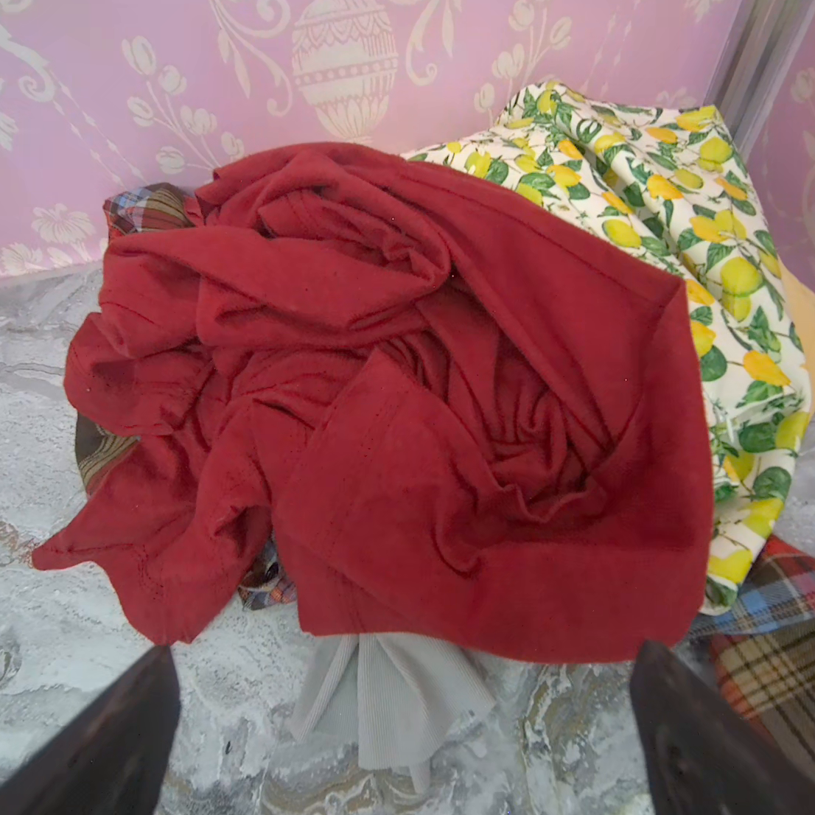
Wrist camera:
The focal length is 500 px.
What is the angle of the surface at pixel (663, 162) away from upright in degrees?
69
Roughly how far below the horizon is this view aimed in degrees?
56
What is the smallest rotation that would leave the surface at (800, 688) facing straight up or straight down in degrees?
35
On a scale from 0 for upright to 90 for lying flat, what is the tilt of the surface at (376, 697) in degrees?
66
